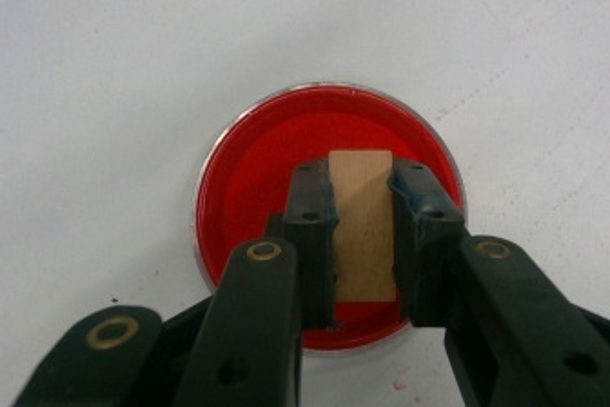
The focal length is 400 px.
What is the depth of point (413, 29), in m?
0.133
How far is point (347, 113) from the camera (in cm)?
11.8
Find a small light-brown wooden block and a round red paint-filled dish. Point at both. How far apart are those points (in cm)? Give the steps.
Small light-brown wooden block: pixel (360, 168), depth ~ 10.2 cm
Round red paint-filled dish: pixel (316, 119), depth ~ 11.9 cm
Offset in the image plane ~ 2.1 cm
Depth offset = 11.9 - 10.2 = 1.7 cm
Straight-line distance = sqrt(offset in the image plane**2 + depth offset**2) = sqrt(2.1**2 + 1.7**2) = 2.7 cm
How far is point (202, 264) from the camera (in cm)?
11.4
